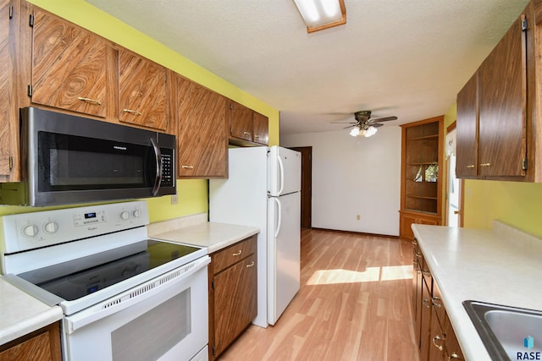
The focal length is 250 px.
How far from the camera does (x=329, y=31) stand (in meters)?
1.63

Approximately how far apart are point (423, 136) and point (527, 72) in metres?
4.06

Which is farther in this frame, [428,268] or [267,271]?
[267,271]

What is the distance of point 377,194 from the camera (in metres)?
5.10

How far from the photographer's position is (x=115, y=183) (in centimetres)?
128

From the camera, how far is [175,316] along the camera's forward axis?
1385 mm

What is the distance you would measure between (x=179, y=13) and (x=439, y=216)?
4571mm

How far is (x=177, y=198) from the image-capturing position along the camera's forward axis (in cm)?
208

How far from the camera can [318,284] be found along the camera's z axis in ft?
9.77

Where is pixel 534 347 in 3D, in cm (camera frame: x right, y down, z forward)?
(92, 58, 85)

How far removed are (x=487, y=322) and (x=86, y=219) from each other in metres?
1.88

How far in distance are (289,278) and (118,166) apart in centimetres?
188

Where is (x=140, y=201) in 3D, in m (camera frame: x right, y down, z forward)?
(-0.90, 0.15, 1.69)

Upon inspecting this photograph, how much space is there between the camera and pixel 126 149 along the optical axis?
4.34 feet

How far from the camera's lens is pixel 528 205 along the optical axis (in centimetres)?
160

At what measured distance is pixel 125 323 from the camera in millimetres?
1099

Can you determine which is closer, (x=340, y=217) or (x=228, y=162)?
(x=228, y=162)

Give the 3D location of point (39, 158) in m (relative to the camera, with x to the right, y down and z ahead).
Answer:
(-0.93, -0.09, 0.98)

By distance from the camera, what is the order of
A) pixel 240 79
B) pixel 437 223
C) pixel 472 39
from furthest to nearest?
pixel 437 223
pixel 240 79
pixel 472 39

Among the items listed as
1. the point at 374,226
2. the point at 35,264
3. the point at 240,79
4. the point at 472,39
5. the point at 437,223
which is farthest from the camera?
the point at 374,226

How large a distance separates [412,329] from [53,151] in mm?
2801

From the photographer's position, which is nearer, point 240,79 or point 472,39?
point 472,39

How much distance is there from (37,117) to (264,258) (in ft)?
5.74
